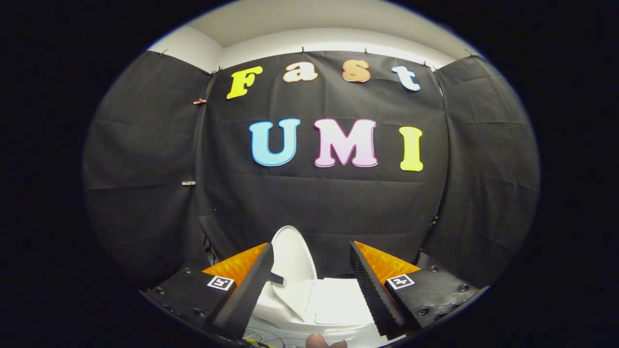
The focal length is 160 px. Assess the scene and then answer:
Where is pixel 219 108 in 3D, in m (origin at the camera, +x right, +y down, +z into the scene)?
(-0.719, -0.625, 0.933)

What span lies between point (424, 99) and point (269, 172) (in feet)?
3.991

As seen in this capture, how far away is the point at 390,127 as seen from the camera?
82.5 cm

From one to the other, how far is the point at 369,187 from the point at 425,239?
73.0cm

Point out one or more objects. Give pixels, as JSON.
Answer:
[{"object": "tank", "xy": [338, 299]}, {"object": "white toilet", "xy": [319, 302]}]

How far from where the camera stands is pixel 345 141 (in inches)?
33.92

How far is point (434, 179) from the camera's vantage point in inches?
32.23

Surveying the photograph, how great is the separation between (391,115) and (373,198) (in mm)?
595

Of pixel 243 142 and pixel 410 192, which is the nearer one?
pixel 410 192

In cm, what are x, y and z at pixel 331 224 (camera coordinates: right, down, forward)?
(10.3, 29.7, 90.7)

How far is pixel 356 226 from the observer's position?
891 millimetres

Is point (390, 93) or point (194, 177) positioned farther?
point (194, 177)

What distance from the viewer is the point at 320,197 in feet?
2.955

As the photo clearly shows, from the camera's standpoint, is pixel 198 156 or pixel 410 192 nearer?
pixel 410 192

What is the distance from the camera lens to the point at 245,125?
0.916m

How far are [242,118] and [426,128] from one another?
4.030ft

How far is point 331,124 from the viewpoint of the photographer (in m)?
0.862

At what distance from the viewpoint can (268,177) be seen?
923mm
